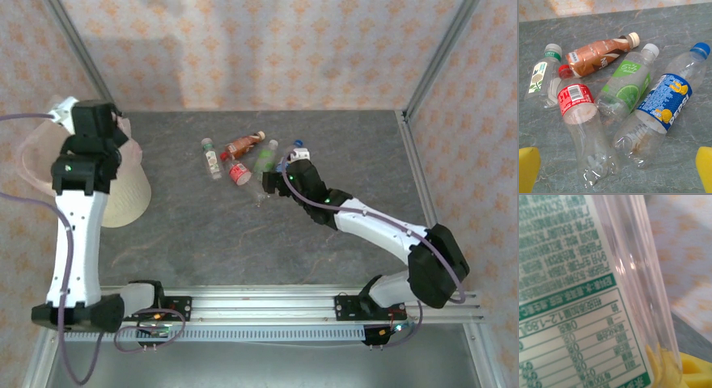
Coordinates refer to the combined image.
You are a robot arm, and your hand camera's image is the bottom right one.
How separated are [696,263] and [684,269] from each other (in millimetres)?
43

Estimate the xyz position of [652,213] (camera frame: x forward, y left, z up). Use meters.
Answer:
(0.505, -0.114, 0.244)

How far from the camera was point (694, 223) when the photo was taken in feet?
1.48

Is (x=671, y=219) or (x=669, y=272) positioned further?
(x=669, y=272)

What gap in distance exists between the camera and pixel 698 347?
575 millimetres

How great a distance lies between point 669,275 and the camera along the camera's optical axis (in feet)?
1.91

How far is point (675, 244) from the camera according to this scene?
1.686 ft

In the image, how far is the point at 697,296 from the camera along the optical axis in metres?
0.56

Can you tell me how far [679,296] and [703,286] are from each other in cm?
9.5

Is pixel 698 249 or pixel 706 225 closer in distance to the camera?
pixel 706 225

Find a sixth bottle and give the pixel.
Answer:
(555, 295)

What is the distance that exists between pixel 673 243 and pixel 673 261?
2.43 inches

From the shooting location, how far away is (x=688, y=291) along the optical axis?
57.2 cm

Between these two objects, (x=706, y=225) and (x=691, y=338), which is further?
(x=691, y=338)

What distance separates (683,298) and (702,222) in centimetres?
26.2

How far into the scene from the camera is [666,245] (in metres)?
0.53

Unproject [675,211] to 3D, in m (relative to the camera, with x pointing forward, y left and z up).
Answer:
(0.464, -0.170, 0.228)

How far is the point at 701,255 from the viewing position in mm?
486
